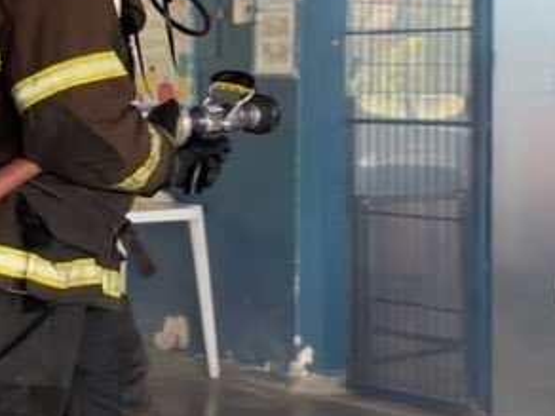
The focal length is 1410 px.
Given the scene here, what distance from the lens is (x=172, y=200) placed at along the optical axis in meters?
6.20

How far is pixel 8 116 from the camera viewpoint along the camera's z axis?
2899 mm

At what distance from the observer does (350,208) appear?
5.76 metres

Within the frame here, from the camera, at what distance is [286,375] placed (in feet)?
18.9

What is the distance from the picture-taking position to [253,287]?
588 centimetres

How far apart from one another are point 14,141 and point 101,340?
0.51m

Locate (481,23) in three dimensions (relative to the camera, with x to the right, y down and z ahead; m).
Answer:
(0.75, -0.68, 5.25)

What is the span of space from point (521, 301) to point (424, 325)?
2407 millimetres

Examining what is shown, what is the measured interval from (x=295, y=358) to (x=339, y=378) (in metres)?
0.19

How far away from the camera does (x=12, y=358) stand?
9.35ft

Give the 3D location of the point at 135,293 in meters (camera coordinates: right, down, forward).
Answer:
(-0.66, 0.40, 6.54)

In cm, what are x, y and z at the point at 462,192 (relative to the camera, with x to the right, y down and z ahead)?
(69, -6, 536)

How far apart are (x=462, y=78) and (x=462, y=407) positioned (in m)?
1.23

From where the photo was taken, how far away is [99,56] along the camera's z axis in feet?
9.07

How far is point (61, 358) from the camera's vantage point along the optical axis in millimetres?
2912

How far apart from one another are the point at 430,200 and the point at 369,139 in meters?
0.39

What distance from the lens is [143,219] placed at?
233 inches

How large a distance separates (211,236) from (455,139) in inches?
48.5
